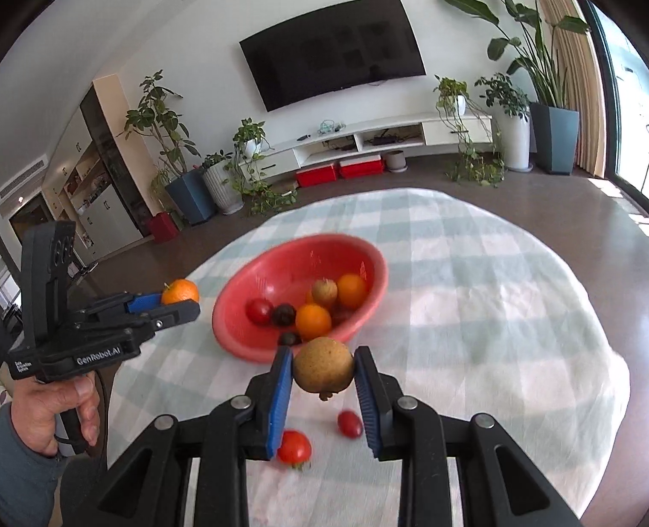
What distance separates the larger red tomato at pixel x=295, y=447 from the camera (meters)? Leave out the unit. 0.161
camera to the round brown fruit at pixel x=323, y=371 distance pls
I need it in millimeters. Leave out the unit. 107
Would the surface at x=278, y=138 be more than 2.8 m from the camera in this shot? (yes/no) No
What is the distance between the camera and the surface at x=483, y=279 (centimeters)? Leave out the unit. 26.9
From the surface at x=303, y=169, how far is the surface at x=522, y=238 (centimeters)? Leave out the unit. 205.7
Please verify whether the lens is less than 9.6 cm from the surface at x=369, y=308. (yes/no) No
